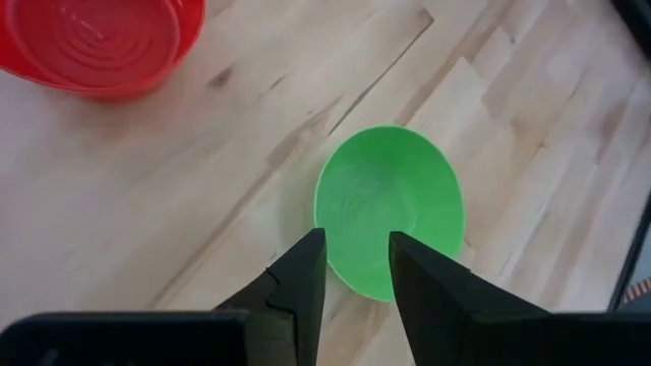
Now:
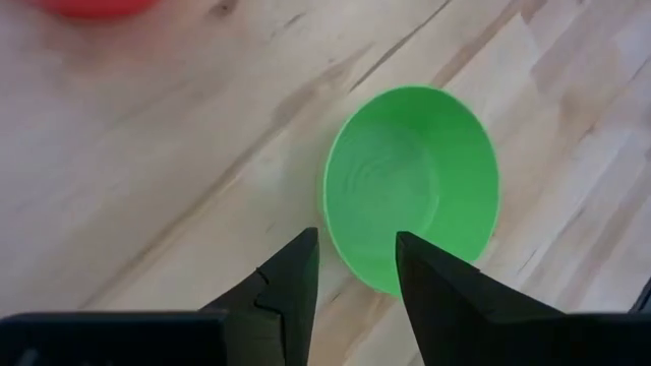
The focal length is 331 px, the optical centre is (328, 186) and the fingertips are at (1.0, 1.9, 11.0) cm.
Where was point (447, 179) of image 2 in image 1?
[420, 202]
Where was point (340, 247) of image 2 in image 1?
[336, 268]
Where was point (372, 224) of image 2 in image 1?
[361, 245]
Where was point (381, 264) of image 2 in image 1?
[375, 276]
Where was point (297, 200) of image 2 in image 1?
[293, 231]
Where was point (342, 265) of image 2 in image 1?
[340, 283]
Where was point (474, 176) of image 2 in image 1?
[441, 195]
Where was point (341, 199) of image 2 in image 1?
[331, 227]
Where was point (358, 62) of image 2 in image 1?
[333, 111]
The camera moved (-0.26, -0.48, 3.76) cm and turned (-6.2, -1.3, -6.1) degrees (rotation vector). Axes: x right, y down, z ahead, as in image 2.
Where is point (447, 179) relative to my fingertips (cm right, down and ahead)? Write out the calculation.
In image 1: (420, 202)
Lens distortion: small
Without the rotation = (420, 202) rotated by (6.2, 1.3, 6.1) degrees = (428, 176)
Shift in x = 428 - 447 = -19 px
Pixels from centre = 428 - 328 = 100 px
Depth = (focal length × move right - pixels from centre × move ahead) / shift = (331 × (-0.26) - 100 × 3.76) / (-19) = (-86.06 - 376) / (-19) = -462.06 / (-19) = 24.3 cm
Right of the camera = (x - centre x) × depth / focal length = (447 - 328) × 24.3 / 331 = 8.7 cm
Down from the camera = (y - centre y) × depth / focal length = (179 - 186) × 24.3 / 331 = -0.5 cm
Offset = (right, down, depth) - fingertips = (8.7, -0.5, 24.3) - (1.0, 1.9, 11.0) = (7.7, -2.4, 13.3) cm
Would the fingertips close on that exact spot? no
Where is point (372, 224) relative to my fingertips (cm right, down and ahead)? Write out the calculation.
In image 1: (361, 245)
Lens distortion: small
Without the rotation = (361, 245) rotated by (6.2, 1.3, 6.1) degrees = (364, 212)
Shift in y = 212 - 224 = -12 px
Pixels from centre = 212 - 186 = 26 px
Depth = (focal length × move down - pixels from centre × move ahead) / shift = (331 × (-0.48) - 26 × 3.76) / (-12) = (-158.88 - 97.76) / (-12) = -256.64 / (-12) = 21.4 cm
Right of the camera = (x - centre x) × depth / focal length = (372 - 328) × 21.4 / 331 = 2.8 cm
Down from the camera = (y - centre y) × depth / focal length = (224 - 186) × 21.4 / 331 = 2.5 cm
Offset = (right, down, depth) - fingertips = (2.8, 2.5, 21.4) - (1.0, 1.9, 11.0) = (1.8, 0.6, 10.4) cm
Would the fingertips close on that exact spot? no
